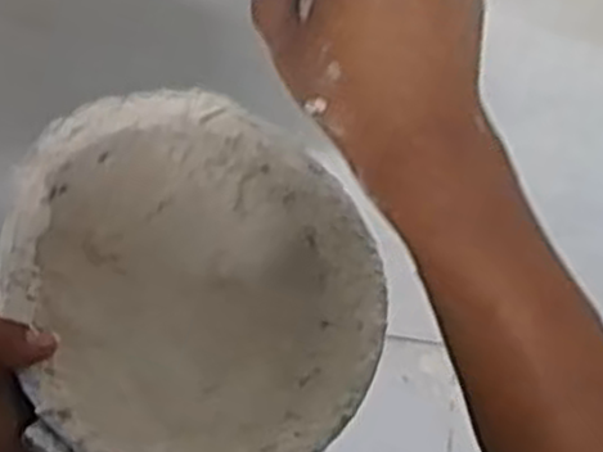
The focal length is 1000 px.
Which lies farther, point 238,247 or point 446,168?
point 238,247

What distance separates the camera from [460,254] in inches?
14.87

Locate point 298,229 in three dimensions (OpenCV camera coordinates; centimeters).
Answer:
(-0.2, 0.2, 55.1)

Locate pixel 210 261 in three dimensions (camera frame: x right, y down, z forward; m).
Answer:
(-0.050, 0.019, 0.543)

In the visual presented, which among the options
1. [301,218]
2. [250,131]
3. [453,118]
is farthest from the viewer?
[301,218]

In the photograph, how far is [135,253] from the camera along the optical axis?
0.532 meters

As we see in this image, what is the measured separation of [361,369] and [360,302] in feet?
0.123

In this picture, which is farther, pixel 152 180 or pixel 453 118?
pixel 152 180

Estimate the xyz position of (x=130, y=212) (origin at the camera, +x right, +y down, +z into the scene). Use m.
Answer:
(-0.092, -0.007, 0.532)

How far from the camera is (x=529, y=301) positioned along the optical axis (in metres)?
0.383

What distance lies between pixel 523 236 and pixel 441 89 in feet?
0.219

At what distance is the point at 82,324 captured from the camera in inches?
20.22

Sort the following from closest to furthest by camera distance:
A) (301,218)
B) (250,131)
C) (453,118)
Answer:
(453,118) < (250,131) < (301,218)

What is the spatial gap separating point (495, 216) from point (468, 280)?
0.026m

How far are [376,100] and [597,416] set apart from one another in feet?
0.482

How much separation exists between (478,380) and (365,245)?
126mm

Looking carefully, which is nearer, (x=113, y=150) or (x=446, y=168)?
(x=446, y=168)

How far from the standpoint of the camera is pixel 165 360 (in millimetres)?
528

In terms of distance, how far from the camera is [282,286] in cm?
55.0

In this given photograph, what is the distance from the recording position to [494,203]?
38.2cm

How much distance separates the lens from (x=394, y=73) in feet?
1.162

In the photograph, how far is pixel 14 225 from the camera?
1.458 feet

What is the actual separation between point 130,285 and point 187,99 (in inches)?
4.23
